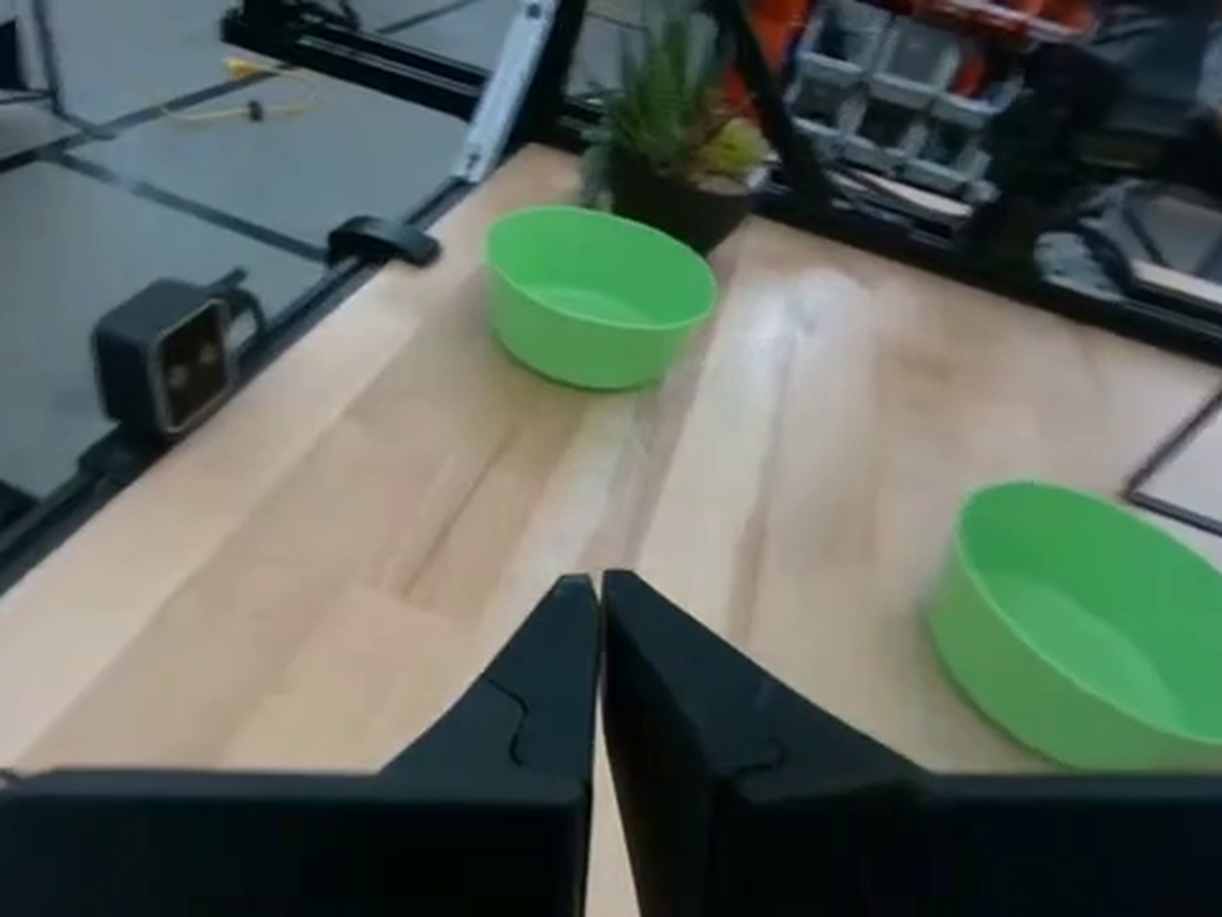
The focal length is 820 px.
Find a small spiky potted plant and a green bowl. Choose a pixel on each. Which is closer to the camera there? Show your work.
Small spiky potted plant: at (675, 154), depth ≈ 46.8 cm
Green bowl: at (1111, 650), depth ≈ 32.4 cm
Comparison: 32.4 < 46.8
Closer: green bowl
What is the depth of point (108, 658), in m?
0.246
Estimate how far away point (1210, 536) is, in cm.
40.2
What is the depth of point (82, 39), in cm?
237.2
